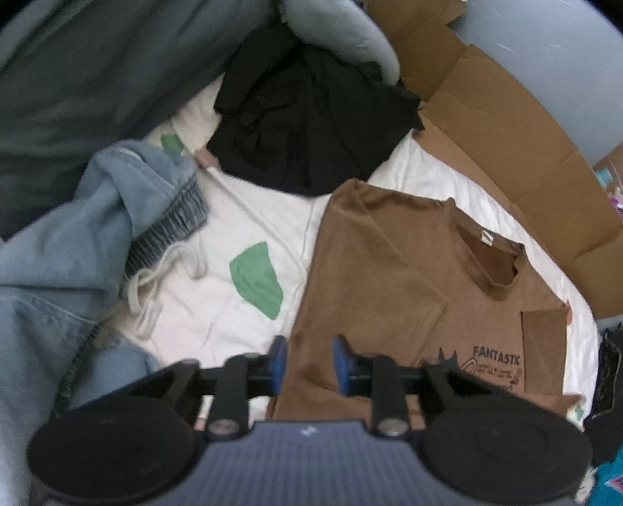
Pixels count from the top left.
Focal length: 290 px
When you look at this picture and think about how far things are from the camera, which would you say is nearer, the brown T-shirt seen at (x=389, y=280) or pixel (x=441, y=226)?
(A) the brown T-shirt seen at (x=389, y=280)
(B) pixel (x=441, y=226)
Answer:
(A)
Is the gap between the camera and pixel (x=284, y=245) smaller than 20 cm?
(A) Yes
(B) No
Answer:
(B)
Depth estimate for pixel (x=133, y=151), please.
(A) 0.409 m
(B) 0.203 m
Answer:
(B)
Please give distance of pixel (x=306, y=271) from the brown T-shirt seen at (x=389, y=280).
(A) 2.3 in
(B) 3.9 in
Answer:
(B)
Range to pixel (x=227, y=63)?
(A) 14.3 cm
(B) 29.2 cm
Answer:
(B)
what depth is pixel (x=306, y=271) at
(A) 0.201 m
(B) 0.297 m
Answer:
(B)
